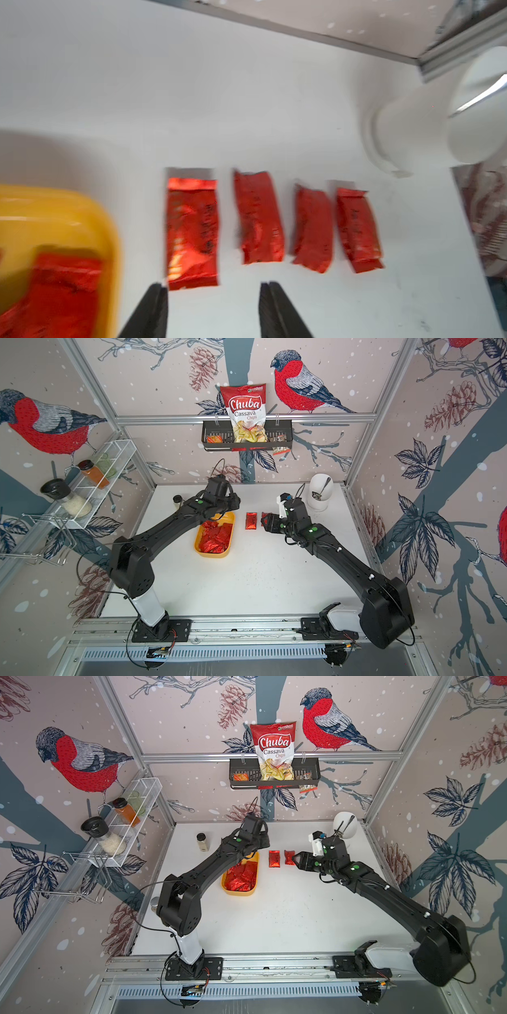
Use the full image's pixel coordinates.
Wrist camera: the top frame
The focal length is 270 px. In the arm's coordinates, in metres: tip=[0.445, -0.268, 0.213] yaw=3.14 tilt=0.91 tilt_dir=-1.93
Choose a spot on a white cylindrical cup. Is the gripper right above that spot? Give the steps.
White cylindrical cup: at (412, 129)
Spot straight below the gripper: (133, 265)
Gap right in the image ≈ 0.349 m
Gap up in the image ≈ 0.158 m
Image right, in the arm's axes = (cos(yaw), sin(yaw)) = (cos(3.14), sin(3.14)) = (-1.000, 0.002)
Image up, in the arm's axes = (-sin(yaw), cos(yaw)) = (-0.002, -1.000)
Move = gap right × image right + gap up × image up = 0.349 × (-1.000, 0.002) + 0.158 × (-0.002, -1.000) = (-0.349, -0.157) m
Target = tip + move = (0.445, -0.268) + (-0.349, -0.157) = (0.096, -0.425) m
Length of the move = √((-0.349)² + (-0.157)²) = 0.383 m
Lined up (within 0.02 m)? 0.383 ≥ 0.02, so no
